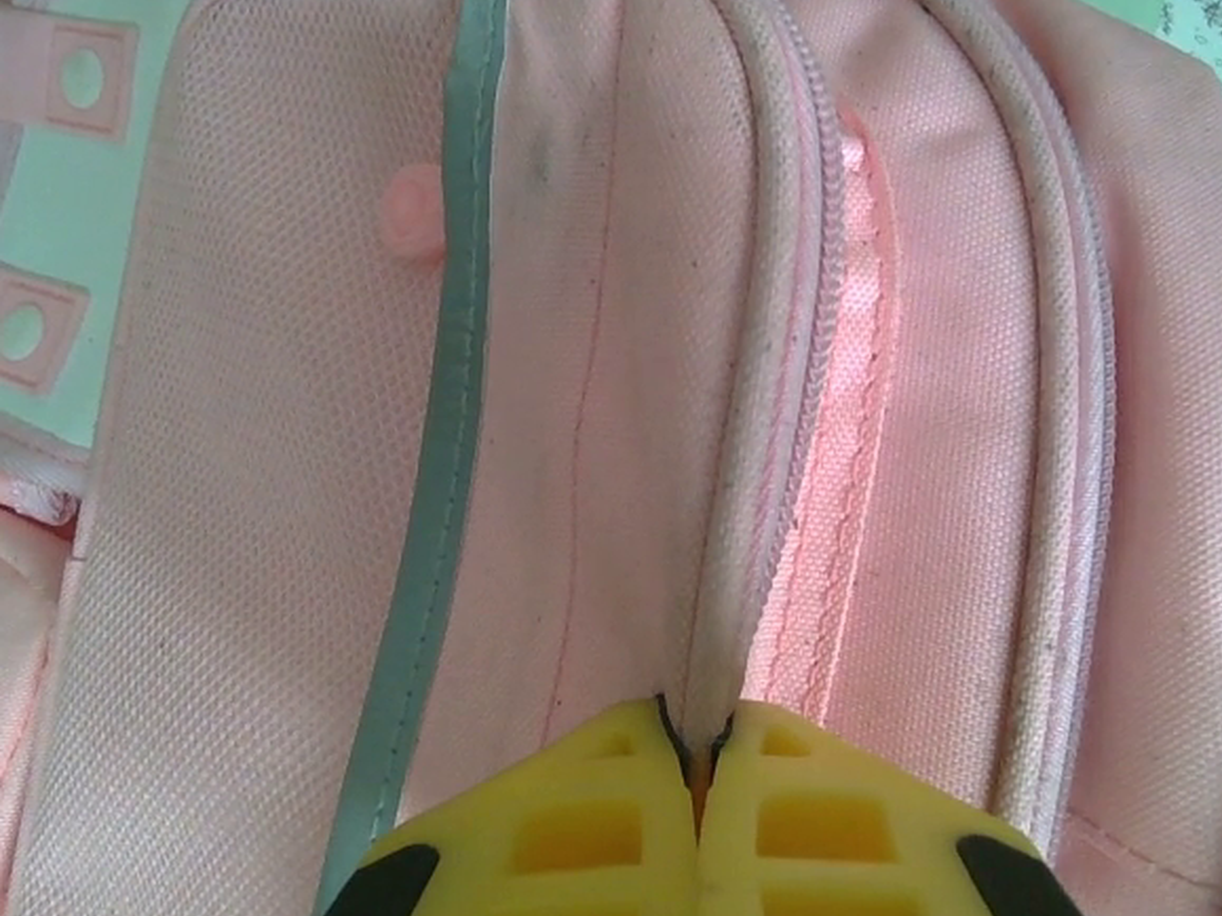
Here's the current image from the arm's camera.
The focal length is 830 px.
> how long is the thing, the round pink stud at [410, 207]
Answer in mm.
approximately 13 mm
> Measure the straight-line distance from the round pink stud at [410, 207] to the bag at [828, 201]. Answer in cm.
approximately 5.8 cm
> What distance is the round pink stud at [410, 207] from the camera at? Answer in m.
approximately 0.114 m
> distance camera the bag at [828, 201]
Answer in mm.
approximately 95 mm
